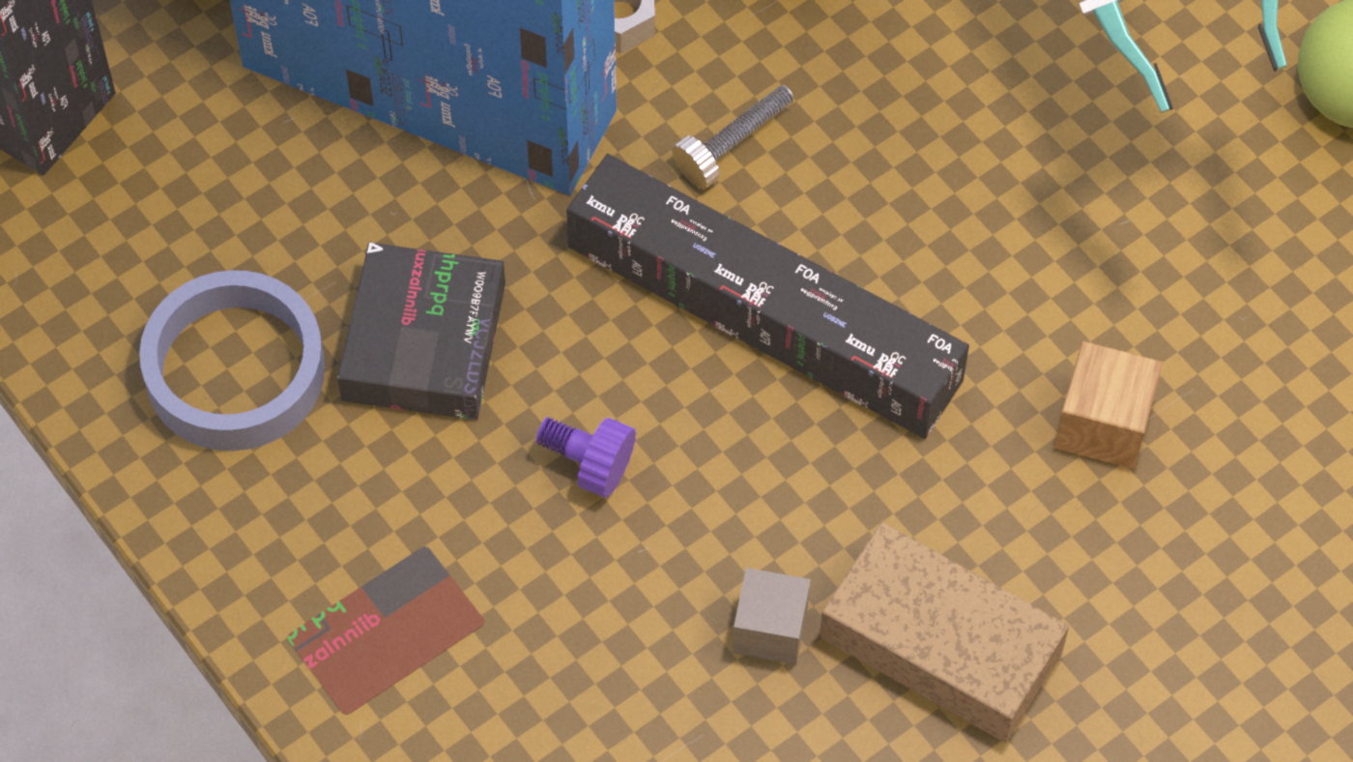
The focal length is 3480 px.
Please tell me the depth of the bolt at (592, 452) as seen from the camera. [meters] Return JSON.
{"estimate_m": 1.76}

Give the depth of the block at (771, 616) relative to the camera. [meters] Return JSON.
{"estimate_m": 1.72}

How far away from the viewer does the surface at (217, 301) sit (meters)? Return JSON.
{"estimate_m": 1.83}

From this vantage point, how far off is the surface at (124, 761) (meters)? Return JSON.
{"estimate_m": 2.38}

How far off is the box at (766, 295) from whoever took this picture (meters)? Return JSON.
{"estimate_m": 1.80}

What's the spatial distance between the block at (771, 616) and the box at (766, 295) (meters)? Return JSON.
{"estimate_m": 0.18}

At what distance from the camera does the surface at (309, 408) appear (meters)? Return JSON.
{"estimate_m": 1.81}

If I drew a straight line from the surface at (781, 256) to the surface at (1141, 266), how long would it be (meters)? Return JSON.
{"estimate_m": 0.20}

